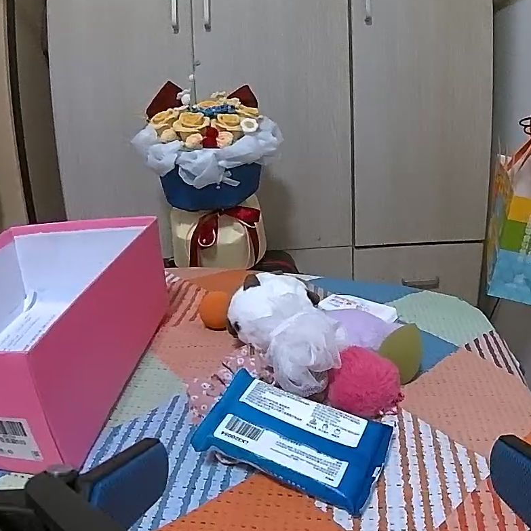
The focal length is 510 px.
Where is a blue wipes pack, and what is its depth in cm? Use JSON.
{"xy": [291, 439], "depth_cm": 33.6}
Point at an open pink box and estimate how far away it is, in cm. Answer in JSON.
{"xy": [3, 385], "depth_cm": 28.1}
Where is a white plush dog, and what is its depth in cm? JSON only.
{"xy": [287, 327], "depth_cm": 38.6}
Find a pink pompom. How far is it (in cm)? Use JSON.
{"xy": [365, 382], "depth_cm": 37.9}
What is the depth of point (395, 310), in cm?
53.2
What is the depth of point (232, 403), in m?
0.35
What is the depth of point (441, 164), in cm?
115.3
